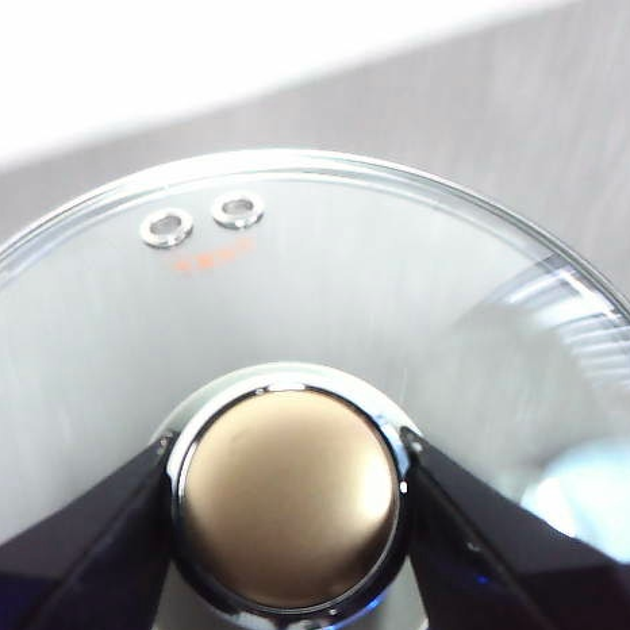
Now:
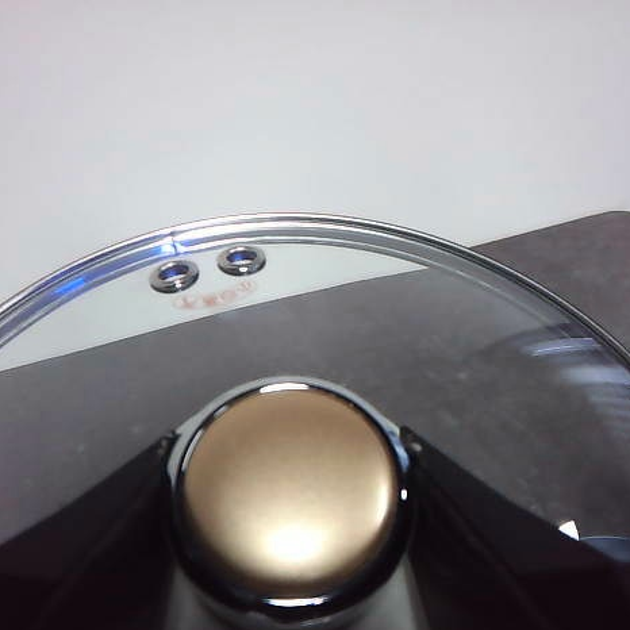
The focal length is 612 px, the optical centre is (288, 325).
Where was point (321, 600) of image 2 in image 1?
moved
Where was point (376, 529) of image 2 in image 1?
moved
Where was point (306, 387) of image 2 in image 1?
moved
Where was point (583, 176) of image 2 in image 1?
out of view
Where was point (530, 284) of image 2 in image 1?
moved
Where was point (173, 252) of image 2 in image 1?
moved
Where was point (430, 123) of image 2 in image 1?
out of view
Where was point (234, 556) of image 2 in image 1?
moved
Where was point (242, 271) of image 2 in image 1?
moved
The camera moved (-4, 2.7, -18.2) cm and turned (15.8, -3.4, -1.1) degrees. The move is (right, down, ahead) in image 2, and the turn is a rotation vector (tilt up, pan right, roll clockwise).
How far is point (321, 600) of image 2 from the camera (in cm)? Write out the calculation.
In image 1: it moved, so can't triangulate
Estimated depth ≈ 8.5 cm
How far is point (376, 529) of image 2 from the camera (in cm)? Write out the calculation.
In image 1: it moved, so can't triangulate
Estimated depth ≈ 9.1 cm
